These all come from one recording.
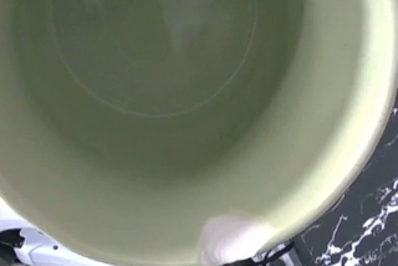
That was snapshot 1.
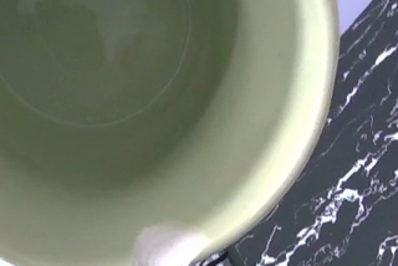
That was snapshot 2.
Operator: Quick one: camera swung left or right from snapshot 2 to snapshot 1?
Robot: left
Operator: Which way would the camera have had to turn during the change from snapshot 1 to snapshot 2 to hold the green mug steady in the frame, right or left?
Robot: left
